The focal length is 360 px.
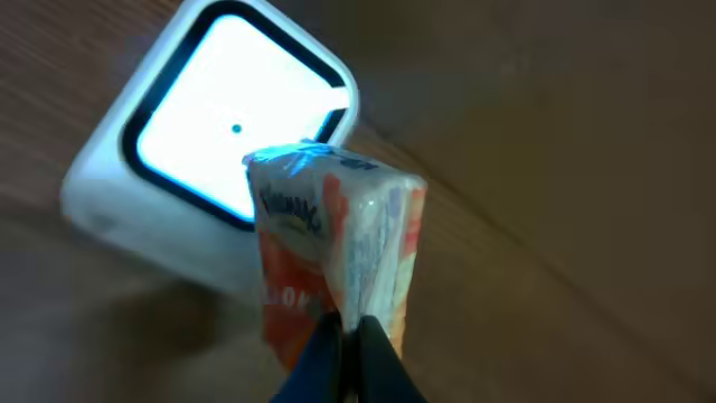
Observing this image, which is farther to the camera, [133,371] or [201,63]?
[133,371]

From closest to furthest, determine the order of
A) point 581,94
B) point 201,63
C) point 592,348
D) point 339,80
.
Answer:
point 201,63
point 339,80
point 581,94
point 592,348

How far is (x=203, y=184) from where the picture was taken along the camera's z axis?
0.500 feet

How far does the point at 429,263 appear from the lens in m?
0.287

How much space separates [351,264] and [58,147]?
7.15 inches

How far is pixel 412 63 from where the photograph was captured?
0.776 ft

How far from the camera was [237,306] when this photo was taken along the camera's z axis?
210 mm

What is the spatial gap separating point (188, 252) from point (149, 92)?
0.072 metres

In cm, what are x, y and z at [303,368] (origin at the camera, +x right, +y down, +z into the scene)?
(-0.9, 3.0, 6.5)

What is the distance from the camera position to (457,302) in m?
0.294

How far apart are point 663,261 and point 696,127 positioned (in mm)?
160

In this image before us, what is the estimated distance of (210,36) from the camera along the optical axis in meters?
0.147

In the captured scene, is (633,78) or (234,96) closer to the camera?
(234,96)

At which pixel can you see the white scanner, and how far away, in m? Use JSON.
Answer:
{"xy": [197, 112], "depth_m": 0.148}

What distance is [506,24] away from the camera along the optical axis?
19.1 cm

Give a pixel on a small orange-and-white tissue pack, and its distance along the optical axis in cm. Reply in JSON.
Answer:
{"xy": [335, 242], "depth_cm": 8.7}

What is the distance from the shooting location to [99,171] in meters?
0.140

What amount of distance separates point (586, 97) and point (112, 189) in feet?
0.805

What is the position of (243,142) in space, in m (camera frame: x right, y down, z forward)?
(-0.048, -0.025, 0.156)
